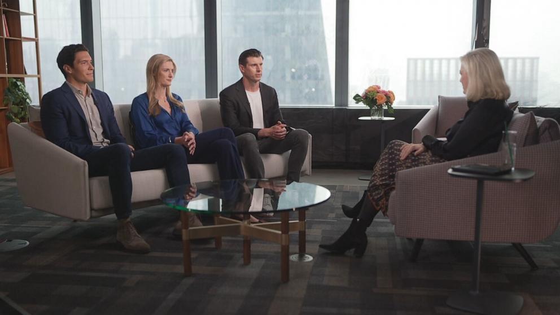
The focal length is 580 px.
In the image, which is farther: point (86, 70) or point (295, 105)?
point (295, 105)

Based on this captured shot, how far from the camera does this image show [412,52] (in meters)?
6.38

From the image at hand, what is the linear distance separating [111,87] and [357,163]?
313cm

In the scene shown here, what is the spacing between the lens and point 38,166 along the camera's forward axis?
11.4 feet

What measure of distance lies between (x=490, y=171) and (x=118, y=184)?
6.84 ft

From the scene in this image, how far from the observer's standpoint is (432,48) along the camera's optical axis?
6.33 meters

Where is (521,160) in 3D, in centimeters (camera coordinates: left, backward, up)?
(-116, -276, -1)

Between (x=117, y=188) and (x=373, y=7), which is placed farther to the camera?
(x=373, y=7)

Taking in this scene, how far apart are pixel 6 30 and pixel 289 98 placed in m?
3.14

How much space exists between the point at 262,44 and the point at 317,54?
646 millimetres

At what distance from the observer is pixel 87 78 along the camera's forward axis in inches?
145

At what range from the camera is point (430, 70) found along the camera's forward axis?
635cm

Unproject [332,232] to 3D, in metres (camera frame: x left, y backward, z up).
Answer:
(-0.34, -3.76, -0.49)

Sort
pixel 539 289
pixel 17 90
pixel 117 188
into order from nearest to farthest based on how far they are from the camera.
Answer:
pixel 539 289, pixel 117 188, pixel 17 90

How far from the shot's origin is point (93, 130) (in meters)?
3.71

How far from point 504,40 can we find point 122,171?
4524 mm

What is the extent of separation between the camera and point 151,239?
11.9 feet

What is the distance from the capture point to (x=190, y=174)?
154 inches

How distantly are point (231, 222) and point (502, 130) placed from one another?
4.99 feet

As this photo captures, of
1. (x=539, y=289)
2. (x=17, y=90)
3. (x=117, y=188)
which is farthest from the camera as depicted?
(x=17, y=90)

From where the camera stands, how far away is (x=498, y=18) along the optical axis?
6152mm

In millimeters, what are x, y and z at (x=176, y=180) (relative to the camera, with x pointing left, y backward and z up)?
(664, -3701, -150)
